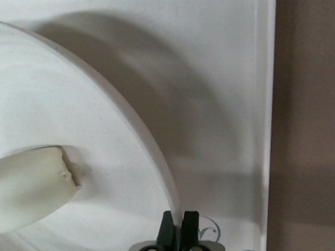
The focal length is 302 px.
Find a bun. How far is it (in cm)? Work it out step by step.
Pixel: (16, 190)
Edge pixels: (4, 157), (36, 220)
Span in the image = √((36 − 4)² + (220 − 157)²) = 71 px
Real span ≈ 4.5 cm
Depth = focal length × real span ÷ span in the image = 302 × 4.5 ÷ 71 = 19.1 cm
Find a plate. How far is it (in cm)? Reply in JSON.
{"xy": [43, 117], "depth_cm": 19.9}
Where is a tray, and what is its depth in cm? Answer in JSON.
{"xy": [245, 46], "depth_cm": 14.4}
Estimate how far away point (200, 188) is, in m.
0.181
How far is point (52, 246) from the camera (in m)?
0.241
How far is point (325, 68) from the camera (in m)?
0.137
